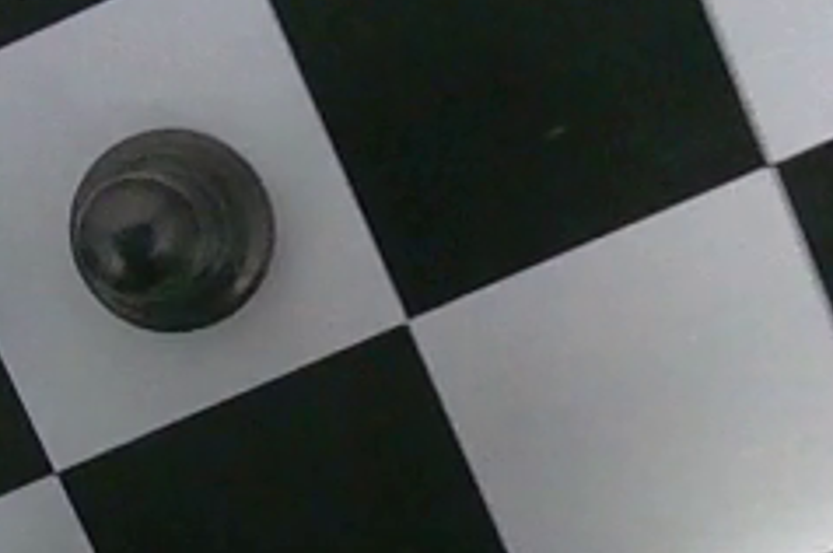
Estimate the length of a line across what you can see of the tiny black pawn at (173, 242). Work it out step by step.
True size: about 1.5 cm
Endpoints: (173, 131), (173, 330)
Apparent size = 330 - 131 = 199 px
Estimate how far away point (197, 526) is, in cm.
11.4
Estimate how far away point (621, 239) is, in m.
0.110
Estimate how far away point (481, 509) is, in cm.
11.3
